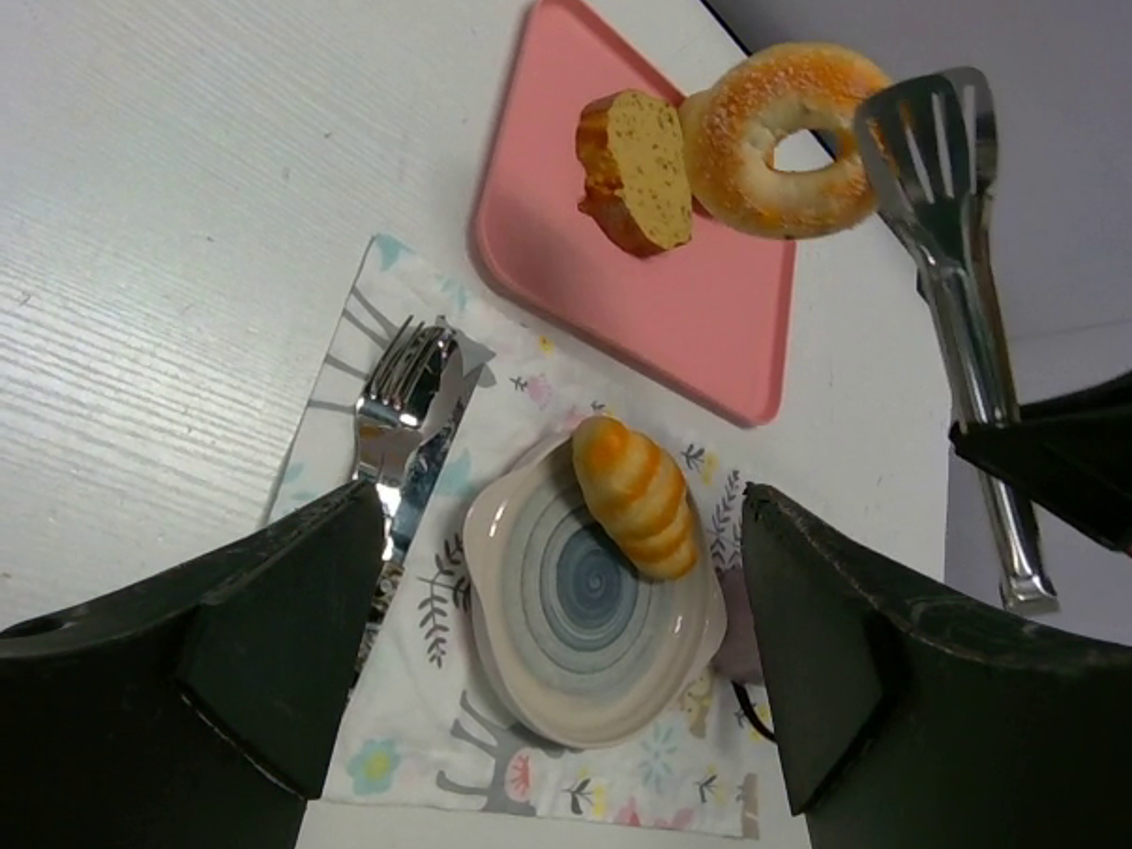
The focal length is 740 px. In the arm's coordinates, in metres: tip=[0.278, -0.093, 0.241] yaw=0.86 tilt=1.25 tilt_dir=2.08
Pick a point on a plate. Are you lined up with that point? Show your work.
Plate: at (589, 645)
Where the gripper would land, going straight down: (190, 539)
Error right in the image ~ 0.221 m
Error up in the image ~ -0.055 m
Image right, in the arm's axes = (cos(yaw), sin(yaw)) = (cos(0.86), sin(0.86)) = (0.652, 0.758)
Image up, in the arm's axes = (-sin(yaw), cos(yaw)) = (-0.758, 0.652)
Move = error right * image right + error up * image up = 0.221 * (0.652, 0.758) + (-0.055) * (-0.758, 0.652) = (0.186, 0.132) m
New position = tip + move = (0.278, -0.093) + (0.186, 0.132) = (0.464, 0.039) m
Length of the move = sqrt(0.186**2 + 0.132**2) = 0.228 m
Lined up (within 0.02 m)? 0.228 >= 0.02, so no
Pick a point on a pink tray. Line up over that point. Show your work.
Pink tray: at (698, 315)
Where the gripper would land, going straight down: (190, 539)
Error right in the image ~ 0.330 m
Error up in the image ~ 0.179 m
Image right, in the arm's axes = (cos(yaw), sin(yaw)) = (cos(0.86), sin(0.86)) = (0.652, 0.758)
Image up, in the arm's axes = (-sin(yaw), cos(yaw)) = (-0.758, 0.652)
Move = error right * image right + error up * image up = 0.330 * (0.652, 0.758) + 0.179 * (-0.758, 0.652) = (0.079, 0.367) m
New position = tip + move = (0.278, -0.093) + (0.079, 0.367) = (0.357, 0.274) m
Length of the move = sqrt(0.079**2 + 0.367**2) = 0.375 m
Lined up before moving (within 0.02 m)? 0.375 >= 0.02, so no
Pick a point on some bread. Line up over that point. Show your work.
Bread: at (626, 137)
Where the gripper would land, going straight down: (190, 539)
Error right in the image ~ 0.225 m
Error up in the image ~ 0.270 m
Image right, in the arm's axes = (cos(yaw), sin(yaw)) = (cos(0.86), sin(0.86)) = (0.652, 0.758)
Image up, in the arm's axes = (-sin(yaw), cos(yaw)) = (-0.758, 0.652)
Move = error right * image right + error up * image up = 0.225 * (0.652, 0.758) + 0.270 * (-0.758, 0.652) = (-0.058, 0.347) m
New position = tip + move = (0.278, -0.093) + (-0.058, 0.347) = (0.220, 0.254) m
Length of the move = sqrt((-0.058)**2 + 0.347**2) = 0.352 m
Lined up before moving (within 0.02 m)? 0.352 >= 0.02, so no
